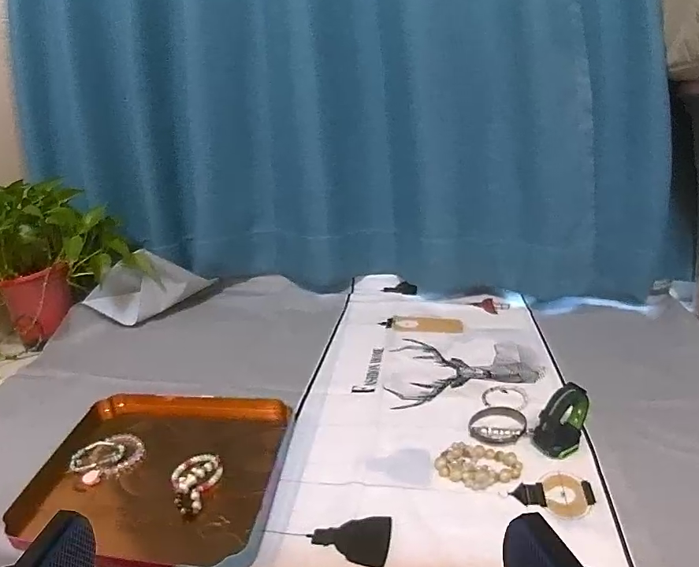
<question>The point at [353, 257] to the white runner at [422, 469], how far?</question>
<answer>About 53.2 cm.</answer>
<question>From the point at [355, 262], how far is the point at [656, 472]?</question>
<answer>They're about 64.0 cm apart.</answer>
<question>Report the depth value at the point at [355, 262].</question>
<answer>Depth: 91.2 cm.</answer>
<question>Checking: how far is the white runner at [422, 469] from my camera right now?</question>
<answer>Depth: 42.4 cm.</answer>
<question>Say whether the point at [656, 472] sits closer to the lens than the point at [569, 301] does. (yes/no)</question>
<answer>Yes</answer>
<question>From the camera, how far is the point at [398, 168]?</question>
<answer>About 84.6 cm.</answer>
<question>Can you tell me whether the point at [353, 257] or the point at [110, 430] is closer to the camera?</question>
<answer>I'd say the point at [110, 430].</answer>
